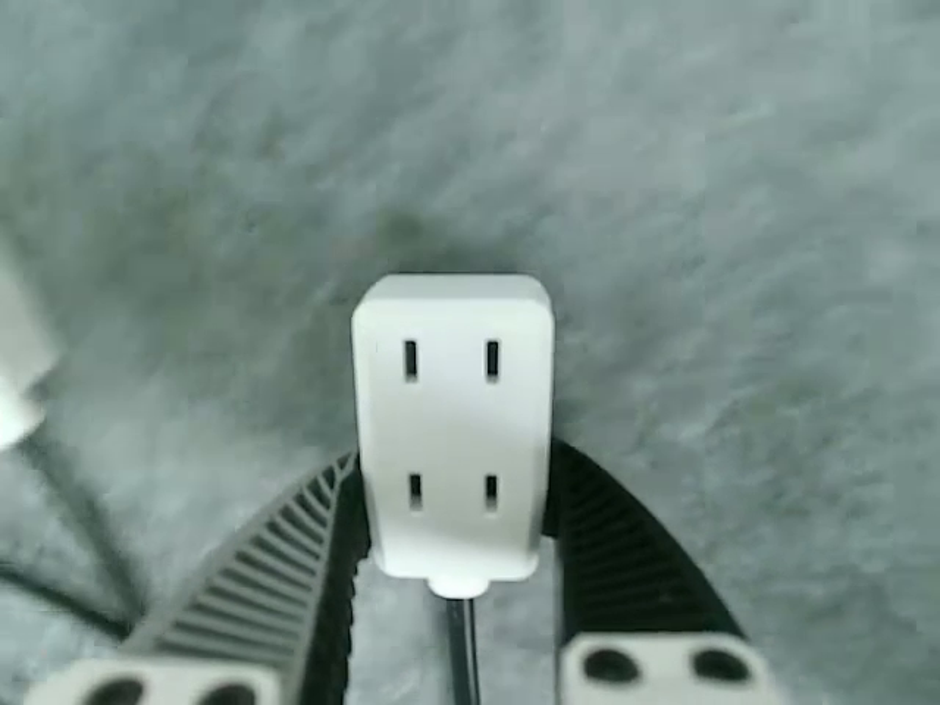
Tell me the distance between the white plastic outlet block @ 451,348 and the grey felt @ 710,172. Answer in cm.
approx. 5.2 centimetres
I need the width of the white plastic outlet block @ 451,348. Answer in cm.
approx. 3.2 centimetres
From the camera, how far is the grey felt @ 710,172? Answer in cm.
approx. 11.1 centimetres
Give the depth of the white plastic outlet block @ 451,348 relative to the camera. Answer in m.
approx. 0.105 metres
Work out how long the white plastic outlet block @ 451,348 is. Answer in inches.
approx. 2.3 inches
